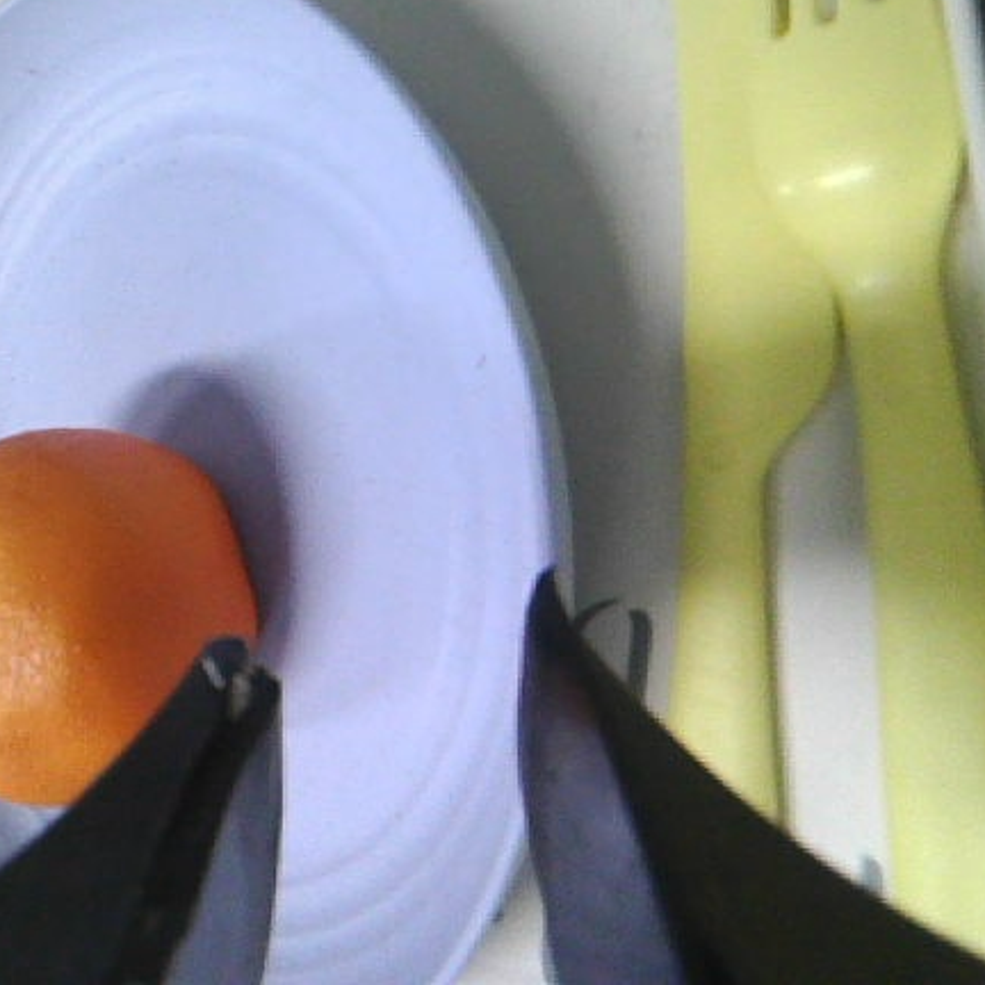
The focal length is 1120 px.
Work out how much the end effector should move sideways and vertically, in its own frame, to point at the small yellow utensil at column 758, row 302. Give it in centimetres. The gripper should go 5.1 centimetres to the right and 3.0 centimetres up.
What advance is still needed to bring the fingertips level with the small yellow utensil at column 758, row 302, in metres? It's 0.056 metres.
